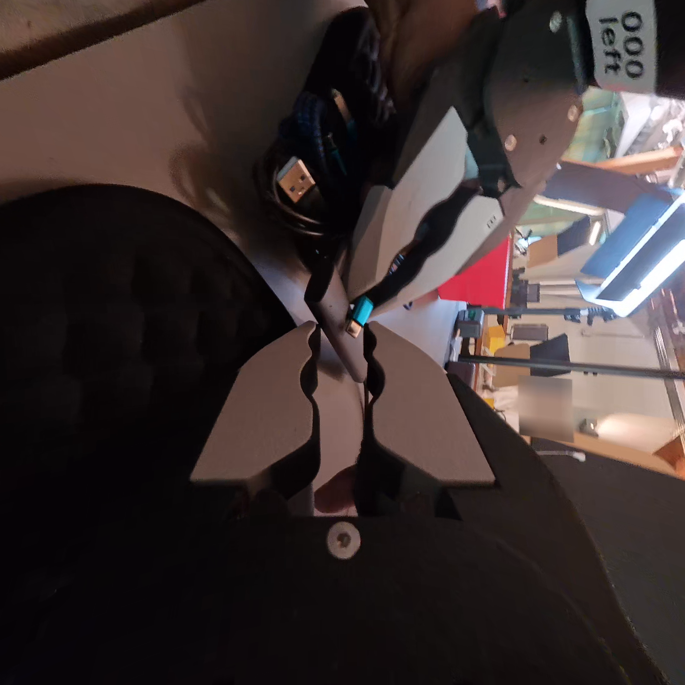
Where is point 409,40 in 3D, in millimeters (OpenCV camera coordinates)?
(32, -146, 139)

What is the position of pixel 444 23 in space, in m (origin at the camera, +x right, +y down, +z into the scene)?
(0.047, -0.148, 0.133)

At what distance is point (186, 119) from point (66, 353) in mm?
90

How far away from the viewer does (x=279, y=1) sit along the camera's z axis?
0.135 meters

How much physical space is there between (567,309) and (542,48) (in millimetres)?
948

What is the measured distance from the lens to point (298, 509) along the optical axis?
139mm

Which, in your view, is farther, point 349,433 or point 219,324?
point 349,433

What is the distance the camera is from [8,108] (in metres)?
0.066

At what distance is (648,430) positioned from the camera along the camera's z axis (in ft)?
13.277

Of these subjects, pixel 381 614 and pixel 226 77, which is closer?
pixel 381 614

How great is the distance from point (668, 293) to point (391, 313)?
567.3cm

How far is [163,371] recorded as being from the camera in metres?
0.084

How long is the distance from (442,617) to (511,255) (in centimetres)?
325.8

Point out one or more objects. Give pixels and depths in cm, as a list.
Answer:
- USB-A plug (296, 185): 12.3 cm
- hub (330, 300): 12.3 cm

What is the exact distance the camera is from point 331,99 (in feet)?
0.454

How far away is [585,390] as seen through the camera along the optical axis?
434.7 centimetres

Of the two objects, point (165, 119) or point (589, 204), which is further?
point (589, 204)

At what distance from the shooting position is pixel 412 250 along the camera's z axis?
15.7 centimetres
